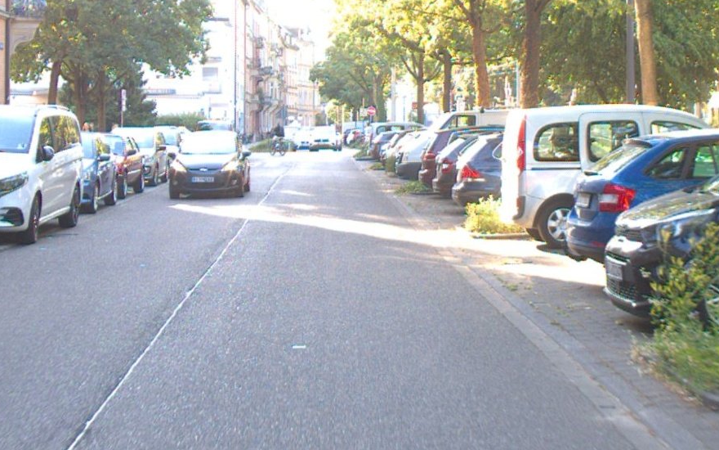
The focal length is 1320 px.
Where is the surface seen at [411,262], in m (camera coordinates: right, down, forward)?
(0.63, 0.42, 15.93)

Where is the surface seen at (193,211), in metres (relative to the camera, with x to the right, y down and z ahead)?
(-3.17, -0.25, 25.21)

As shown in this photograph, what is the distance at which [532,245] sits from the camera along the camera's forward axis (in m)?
18.0

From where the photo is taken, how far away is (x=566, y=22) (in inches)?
1961

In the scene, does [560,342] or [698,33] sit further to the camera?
[698,33]

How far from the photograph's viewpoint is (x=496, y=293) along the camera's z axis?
41.9 ft

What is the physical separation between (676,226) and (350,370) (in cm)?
269

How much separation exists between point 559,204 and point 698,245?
858cm

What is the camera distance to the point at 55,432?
687 cm

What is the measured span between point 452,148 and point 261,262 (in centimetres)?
1033

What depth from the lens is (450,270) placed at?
592 inches

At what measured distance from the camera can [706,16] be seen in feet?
159

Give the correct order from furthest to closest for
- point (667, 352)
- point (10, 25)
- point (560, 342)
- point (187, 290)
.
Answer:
point (10, 25), point (187, 290), point (560, 342), point (667, 352)

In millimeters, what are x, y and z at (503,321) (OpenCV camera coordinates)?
(1169, 739, 10776)

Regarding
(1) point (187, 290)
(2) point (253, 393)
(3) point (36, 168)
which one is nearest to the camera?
(2) point (253, 393)

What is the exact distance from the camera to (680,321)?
28.7ft

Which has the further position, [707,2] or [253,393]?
[707,2]

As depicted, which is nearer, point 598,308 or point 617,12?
point 598,308

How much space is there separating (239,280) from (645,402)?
6776mm

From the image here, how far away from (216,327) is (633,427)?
4200 mm

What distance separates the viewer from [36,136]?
19256 mm

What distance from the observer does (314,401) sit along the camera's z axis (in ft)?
25.0

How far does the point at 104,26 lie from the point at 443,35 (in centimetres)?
1853
